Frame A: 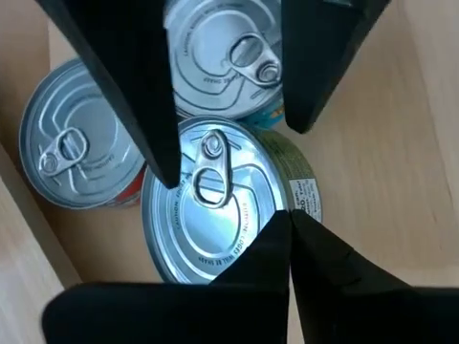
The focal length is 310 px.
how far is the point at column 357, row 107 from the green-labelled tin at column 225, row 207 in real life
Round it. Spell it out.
nine centimetres
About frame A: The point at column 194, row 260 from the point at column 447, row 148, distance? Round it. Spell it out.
thirteen centimetres
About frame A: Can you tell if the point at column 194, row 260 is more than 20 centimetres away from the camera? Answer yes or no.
no
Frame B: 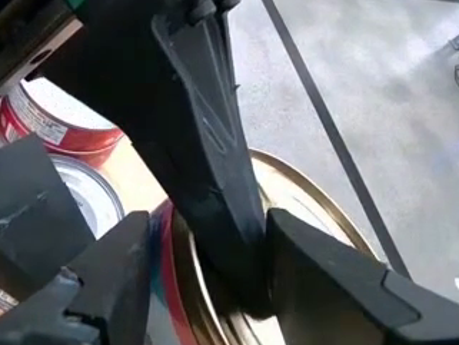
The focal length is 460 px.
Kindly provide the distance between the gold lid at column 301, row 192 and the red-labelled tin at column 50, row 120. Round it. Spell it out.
seventeen centimetres
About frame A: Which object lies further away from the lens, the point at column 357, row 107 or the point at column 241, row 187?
the point at column 357, row 107
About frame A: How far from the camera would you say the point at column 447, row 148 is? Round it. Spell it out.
fifteen centimetres
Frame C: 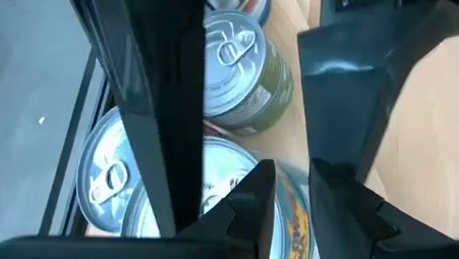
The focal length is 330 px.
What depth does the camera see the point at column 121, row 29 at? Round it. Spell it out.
seven centimetres
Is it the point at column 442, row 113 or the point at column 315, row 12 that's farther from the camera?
the point at column 315, row 12
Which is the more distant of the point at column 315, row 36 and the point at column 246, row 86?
the point at column 246, row 86
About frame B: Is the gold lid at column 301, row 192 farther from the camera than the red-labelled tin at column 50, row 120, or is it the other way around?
the red-labelled tin
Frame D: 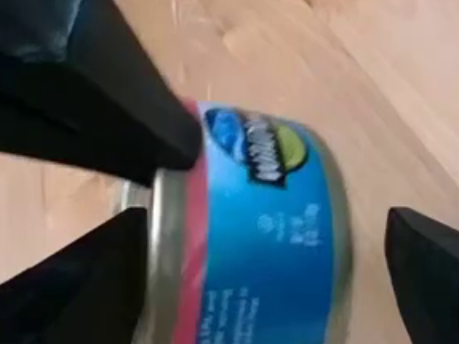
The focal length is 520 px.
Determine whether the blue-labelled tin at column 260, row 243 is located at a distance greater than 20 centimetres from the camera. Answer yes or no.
no
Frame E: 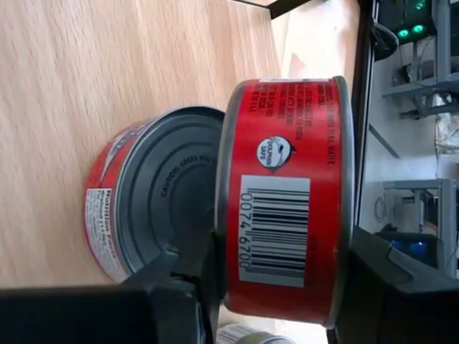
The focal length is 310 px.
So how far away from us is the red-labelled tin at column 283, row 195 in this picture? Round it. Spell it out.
eight centimetres
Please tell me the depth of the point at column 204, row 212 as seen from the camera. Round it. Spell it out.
twelve centimetres
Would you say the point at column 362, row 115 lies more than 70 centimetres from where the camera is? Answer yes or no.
no
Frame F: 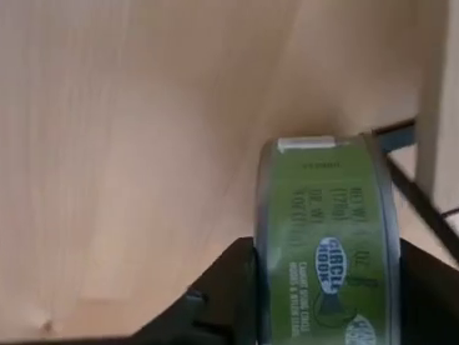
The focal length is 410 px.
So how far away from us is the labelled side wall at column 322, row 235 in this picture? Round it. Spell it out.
nine centimetres
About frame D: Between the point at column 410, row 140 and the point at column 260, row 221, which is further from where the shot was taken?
the point at column 410, row 140
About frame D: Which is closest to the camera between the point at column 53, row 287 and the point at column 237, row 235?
the point at column 53, row 287
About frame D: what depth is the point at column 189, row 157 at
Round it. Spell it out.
ten centimetres
